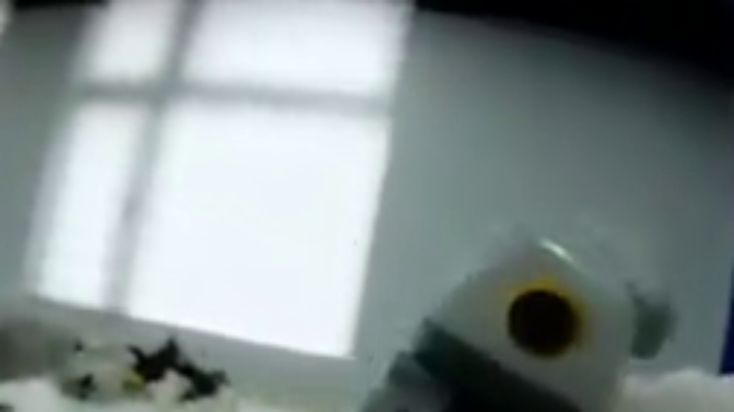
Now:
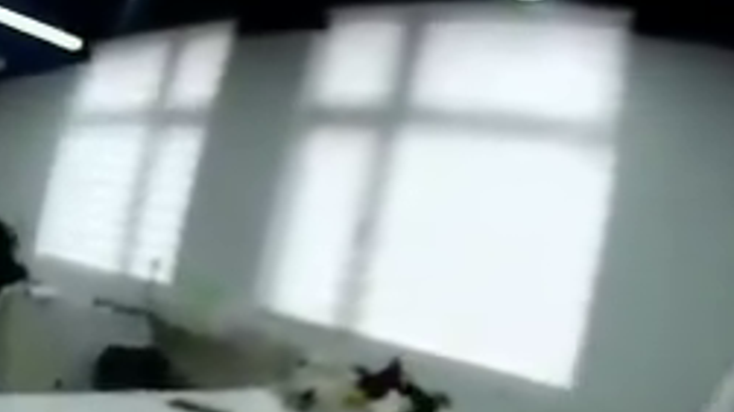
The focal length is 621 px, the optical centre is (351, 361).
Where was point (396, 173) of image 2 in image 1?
[168, 150]
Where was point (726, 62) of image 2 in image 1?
[509, 38]
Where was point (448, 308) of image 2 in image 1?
[220, 284]
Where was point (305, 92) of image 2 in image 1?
[79, 67]
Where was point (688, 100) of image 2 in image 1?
[467, 74]
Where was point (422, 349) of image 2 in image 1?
[193, 327]
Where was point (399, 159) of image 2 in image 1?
[171, 134]
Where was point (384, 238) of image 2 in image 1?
[153, 215]
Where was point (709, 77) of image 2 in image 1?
[490, 52]
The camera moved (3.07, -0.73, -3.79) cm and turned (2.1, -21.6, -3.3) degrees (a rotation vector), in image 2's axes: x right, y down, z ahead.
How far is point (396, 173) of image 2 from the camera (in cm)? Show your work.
Same point in image 1: (168, 150)
Lens distortion: too large to triangulate
Depth ≈ 287.2 cm
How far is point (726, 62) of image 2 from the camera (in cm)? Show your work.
Same point in image 1: (509, 38)
Lens distortion: too large to triangulate
Depth ≈ 215.6 cm
